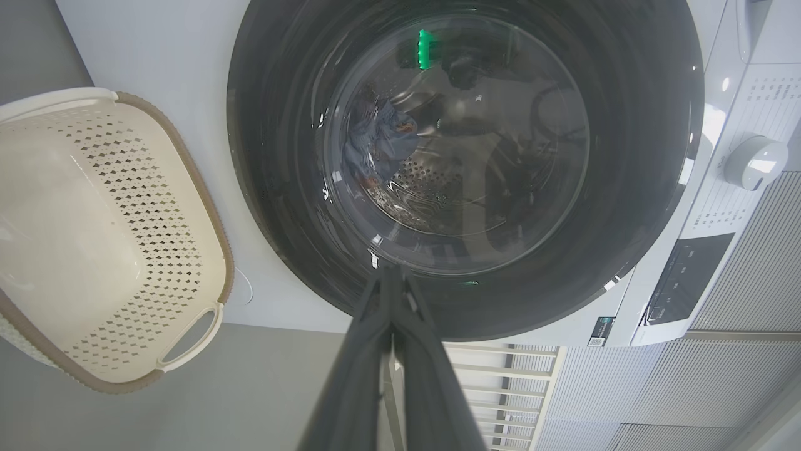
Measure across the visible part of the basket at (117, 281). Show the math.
Real size ≈ 29.6 cm
Endpoints: (117, 94), (117, 393)
Size in pixels = 393 - 94 = 299 px
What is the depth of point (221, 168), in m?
0.385
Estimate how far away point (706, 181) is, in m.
0.300
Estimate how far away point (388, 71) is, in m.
0.319
